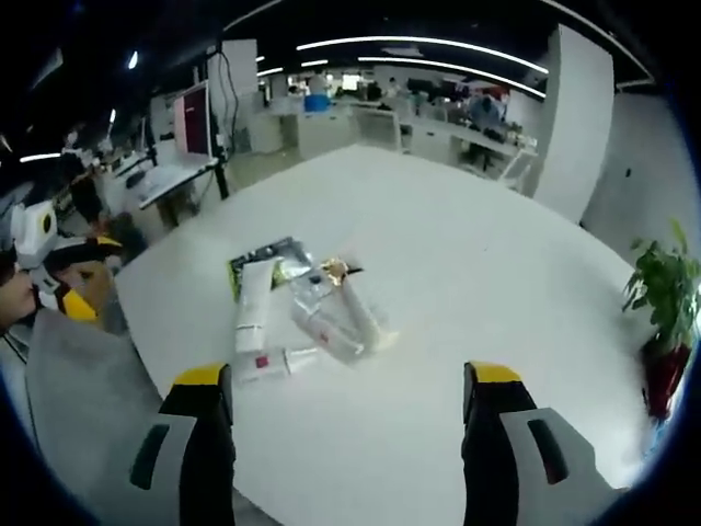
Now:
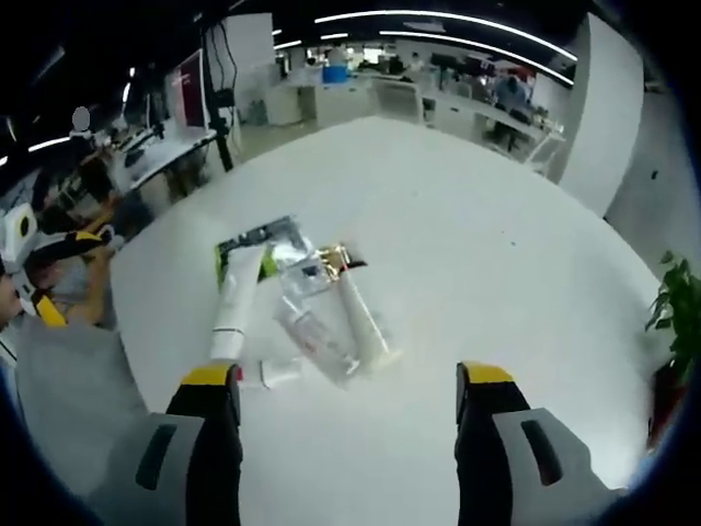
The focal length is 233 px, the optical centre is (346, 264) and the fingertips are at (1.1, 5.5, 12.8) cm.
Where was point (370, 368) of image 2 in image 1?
[374, 353]
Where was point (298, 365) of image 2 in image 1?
[315, 353]
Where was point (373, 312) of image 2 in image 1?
[373, 307]
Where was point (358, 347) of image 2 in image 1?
[362, 337]
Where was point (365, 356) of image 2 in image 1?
[370, 342]
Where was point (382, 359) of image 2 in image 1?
[384, 345]
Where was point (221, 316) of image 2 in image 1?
[242, 316]
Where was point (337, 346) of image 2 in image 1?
[346, 336]
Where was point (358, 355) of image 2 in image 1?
[363, 342]
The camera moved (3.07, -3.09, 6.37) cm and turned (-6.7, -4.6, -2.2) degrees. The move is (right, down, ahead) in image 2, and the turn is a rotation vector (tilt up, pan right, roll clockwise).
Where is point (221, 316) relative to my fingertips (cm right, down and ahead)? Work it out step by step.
Match in image 1: (242, 316)
Lens distortion: too large to triangulate
Depth ≈ 25.0 cm
Right of the camera ≈ -15.2 cm
Down from the camera ≈ 6.3 cm
From the fingertips = (right, down, depth) - fingertips = (-15.2, 6.3, 25.0) - (1.1, 5.5, 12.8) = (-16.3, 0.8, 12.2) cm
Between the fingers? no
